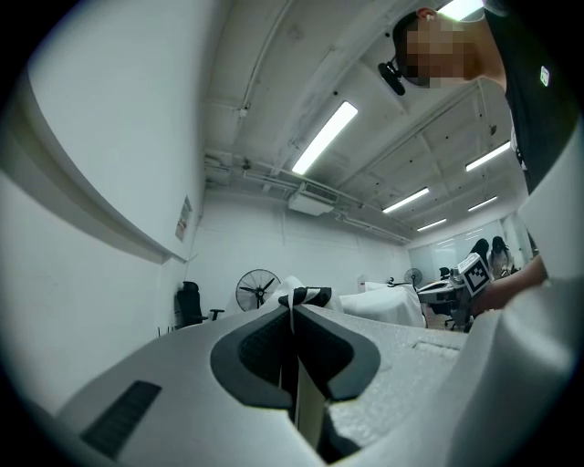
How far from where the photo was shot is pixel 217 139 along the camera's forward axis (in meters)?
1.70

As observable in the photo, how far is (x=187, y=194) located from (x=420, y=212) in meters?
7.52

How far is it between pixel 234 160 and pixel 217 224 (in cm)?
122.5

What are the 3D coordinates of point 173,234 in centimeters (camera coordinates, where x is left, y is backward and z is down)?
(136.5, -130.9, -0.3)

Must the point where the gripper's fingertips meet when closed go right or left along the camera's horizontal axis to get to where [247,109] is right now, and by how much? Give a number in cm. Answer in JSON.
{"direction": "left", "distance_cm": 51.1}

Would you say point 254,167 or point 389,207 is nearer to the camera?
point 254,167

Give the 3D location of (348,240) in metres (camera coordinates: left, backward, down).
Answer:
(-1.694, -4.014, 0.160)

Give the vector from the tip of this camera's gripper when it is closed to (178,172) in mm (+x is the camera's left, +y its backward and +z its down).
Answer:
(1199, -1022, -707)

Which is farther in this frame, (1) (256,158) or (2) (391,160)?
(2) (391,160)

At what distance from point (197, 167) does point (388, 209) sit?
418.8 centimetres

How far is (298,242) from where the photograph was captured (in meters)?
3.19

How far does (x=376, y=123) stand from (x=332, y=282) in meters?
3.46

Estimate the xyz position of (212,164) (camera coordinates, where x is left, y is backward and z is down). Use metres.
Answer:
(1.383, -2.043, -1.221)

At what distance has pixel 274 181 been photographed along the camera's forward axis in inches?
106.85

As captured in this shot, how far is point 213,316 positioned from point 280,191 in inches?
114.88

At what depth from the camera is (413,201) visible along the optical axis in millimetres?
3978

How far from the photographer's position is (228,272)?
90.33 inches

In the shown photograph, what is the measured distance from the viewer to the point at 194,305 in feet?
5.74

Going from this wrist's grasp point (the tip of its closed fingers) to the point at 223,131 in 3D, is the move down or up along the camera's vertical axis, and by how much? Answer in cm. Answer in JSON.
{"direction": "up", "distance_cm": 155.8}

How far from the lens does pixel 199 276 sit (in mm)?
2031

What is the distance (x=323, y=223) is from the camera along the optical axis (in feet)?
12.29

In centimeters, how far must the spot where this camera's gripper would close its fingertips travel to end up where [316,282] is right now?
318.5

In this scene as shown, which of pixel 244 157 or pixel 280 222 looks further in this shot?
pixel 280 222

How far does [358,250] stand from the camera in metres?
4.11

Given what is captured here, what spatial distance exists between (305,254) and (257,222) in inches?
51.16
